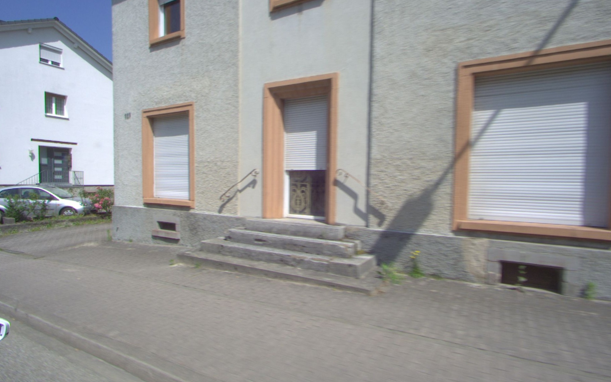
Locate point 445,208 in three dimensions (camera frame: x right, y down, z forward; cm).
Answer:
(199, 25, 473)

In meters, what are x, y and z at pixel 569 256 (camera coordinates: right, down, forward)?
(3.17, 0.76, 3.99)

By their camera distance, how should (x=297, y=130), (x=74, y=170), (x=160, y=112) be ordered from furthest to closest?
(x=74, y=170), (x=160, y=112), (x=297, y=130)

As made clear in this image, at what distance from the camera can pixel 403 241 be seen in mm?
4940

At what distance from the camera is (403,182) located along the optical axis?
499cm

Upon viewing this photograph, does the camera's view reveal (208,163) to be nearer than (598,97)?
No

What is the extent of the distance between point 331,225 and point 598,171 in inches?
141

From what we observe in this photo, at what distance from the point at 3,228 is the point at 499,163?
44.1ft

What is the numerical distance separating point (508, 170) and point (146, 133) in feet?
24.9

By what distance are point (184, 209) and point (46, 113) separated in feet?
56.5

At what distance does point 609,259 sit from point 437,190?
2.00 m

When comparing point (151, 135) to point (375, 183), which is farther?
point (151, 135)

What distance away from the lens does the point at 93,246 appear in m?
8.02

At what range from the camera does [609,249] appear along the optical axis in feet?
12.6

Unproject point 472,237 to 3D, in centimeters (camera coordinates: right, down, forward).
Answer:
(229, 61, 454)

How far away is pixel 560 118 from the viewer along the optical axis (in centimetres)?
422

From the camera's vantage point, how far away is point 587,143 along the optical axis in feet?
13.5

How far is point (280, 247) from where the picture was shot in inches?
215

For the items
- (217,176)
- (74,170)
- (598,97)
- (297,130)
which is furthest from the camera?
(74,170)

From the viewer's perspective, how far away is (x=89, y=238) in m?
9.39

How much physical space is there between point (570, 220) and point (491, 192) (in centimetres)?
93

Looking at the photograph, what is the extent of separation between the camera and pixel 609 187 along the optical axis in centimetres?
402

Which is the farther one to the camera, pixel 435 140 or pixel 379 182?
pixel 379 182
